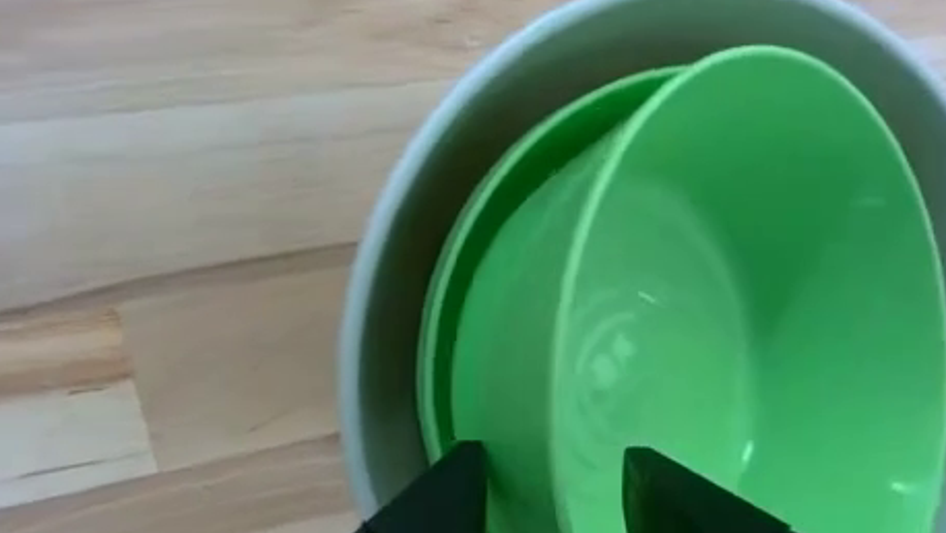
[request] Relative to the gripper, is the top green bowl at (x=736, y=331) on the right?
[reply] yep
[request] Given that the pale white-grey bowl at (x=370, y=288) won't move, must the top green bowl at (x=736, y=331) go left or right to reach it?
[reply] left
